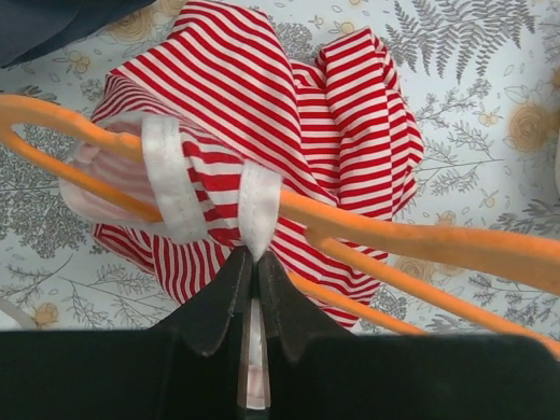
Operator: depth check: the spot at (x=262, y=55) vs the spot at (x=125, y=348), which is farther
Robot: The spot at (x=262, y=55)
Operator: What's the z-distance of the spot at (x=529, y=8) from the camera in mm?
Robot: 387 millimetres
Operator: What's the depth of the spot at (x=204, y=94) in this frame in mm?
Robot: 294 millimetres
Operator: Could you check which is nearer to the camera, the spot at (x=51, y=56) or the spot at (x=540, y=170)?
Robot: The spot at (x=51, y=56)
